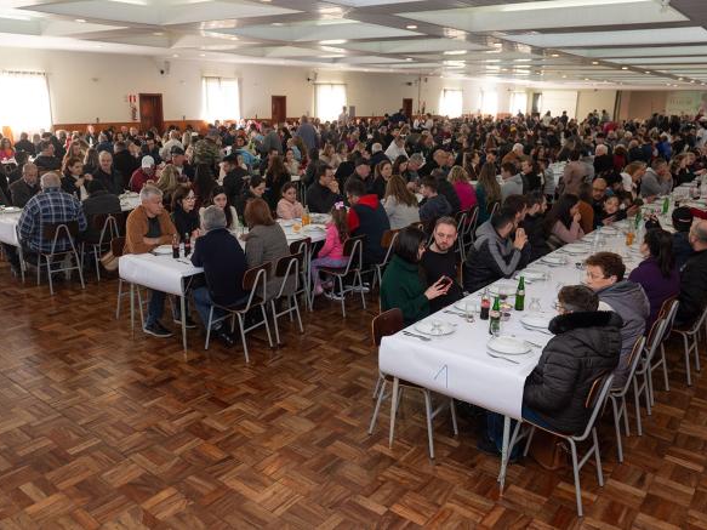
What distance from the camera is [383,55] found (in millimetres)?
12752

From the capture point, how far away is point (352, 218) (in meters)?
5.89

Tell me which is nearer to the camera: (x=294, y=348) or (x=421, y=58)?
(x=294, y=348)

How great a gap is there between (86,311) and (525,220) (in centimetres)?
437

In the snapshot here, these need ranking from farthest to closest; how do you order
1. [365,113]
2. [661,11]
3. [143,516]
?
[365,113], [661,11], [143,516]

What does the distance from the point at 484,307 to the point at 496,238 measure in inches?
37.0

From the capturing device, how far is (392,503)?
316 cm

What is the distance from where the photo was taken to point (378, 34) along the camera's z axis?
9.46 meters

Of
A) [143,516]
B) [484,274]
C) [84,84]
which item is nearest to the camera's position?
[143,516]

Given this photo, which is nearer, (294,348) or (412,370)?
(412,370)

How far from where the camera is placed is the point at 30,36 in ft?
35.6

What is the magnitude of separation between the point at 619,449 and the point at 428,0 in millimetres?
4511

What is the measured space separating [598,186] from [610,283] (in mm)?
3925

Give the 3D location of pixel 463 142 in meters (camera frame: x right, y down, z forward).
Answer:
(2.71, -3.01, 14.62)

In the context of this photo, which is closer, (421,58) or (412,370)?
(412,370)

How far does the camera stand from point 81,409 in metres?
4.04

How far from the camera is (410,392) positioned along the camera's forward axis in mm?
4365

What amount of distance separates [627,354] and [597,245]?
2.37 meters

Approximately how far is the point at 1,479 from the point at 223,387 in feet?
5.01

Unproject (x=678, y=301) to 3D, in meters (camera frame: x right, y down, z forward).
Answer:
(2.27, 0.25, 4.19)

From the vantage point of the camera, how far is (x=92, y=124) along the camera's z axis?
17.1m

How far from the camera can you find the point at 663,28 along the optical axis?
25.1 feet

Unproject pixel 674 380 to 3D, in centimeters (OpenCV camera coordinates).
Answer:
(253, 91, 471)
